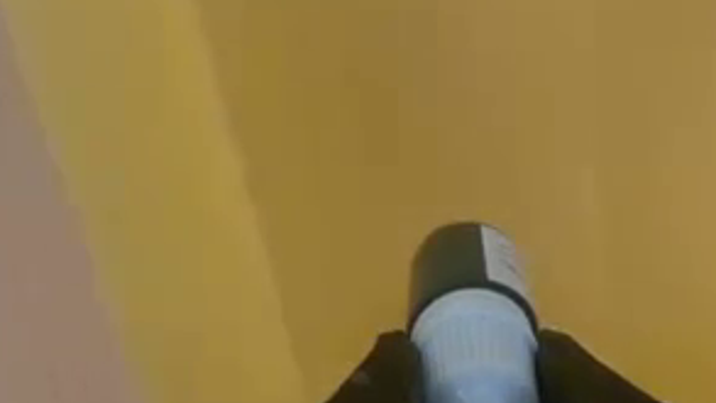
the spot at (x=243, y=294) depth estimate - 17.0 cm.
the spot at (x=226, y=50) z distance from camera - 15.5 cm.
the spot at (x=252, y=118) range from camera - 15.9 cm.
the spot at (x=79, y=103) → the spot at (x=140, y=348) length - 5.4 cm.
nearer of the spot at (x=79, y=103) and the spot at (x=428, y=296) - The spot at (x=428, y=296).
distance the spot at (x=428, y=296) to the spot at (x=226, y=50) - 7.4 cm.
true distance the spot at (x=252, y=118) to the spot at (x=226, y=323) - 4.5 cm.
distance camera to the spot at (x=140, y=348) - 17.3 cm.
